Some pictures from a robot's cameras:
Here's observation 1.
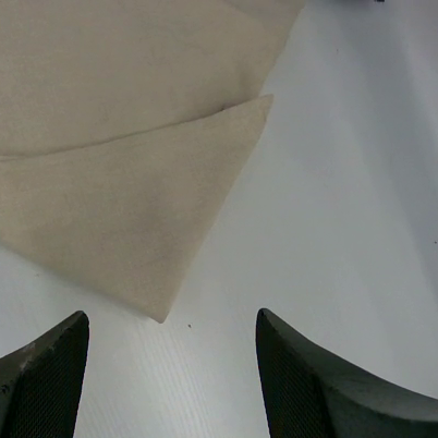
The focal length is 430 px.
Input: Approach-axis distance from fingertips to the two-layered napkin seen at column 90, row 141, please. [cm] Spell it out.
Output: twenty-three centimetres
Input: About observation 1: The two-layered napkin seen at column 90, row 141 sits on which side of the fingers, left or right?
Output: left
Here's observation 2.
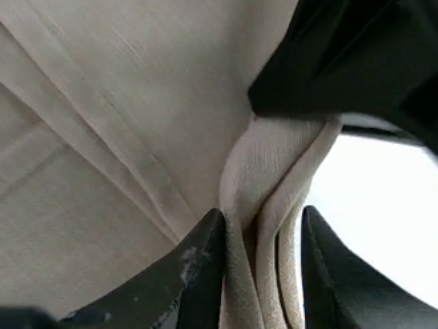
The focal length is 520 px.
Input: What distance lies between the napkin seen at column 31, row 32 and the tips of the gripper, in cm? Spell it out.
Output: nine centimetres
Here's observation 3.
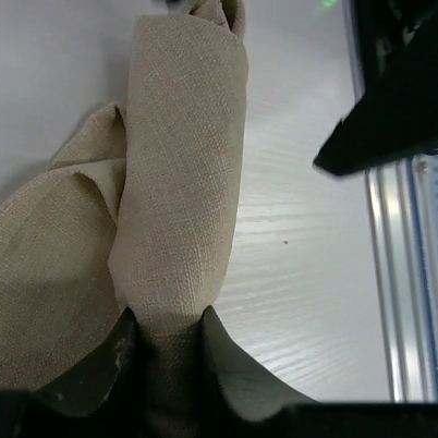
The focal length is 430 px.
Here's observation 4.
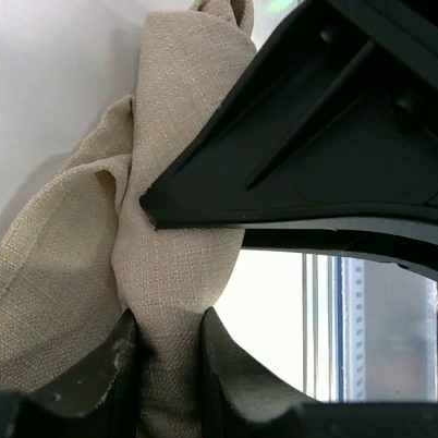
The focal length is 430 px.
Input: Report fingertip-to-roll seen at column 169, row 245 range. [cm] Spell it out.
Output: three centimetres
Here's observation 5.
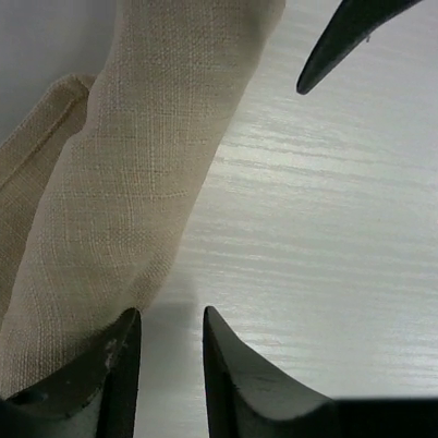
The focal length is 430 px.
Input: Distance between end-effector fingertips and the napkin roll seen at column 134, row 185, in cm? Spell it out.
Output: five centimetres
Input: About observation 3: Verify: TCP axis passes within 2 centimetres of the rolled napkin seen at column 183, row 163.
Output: no
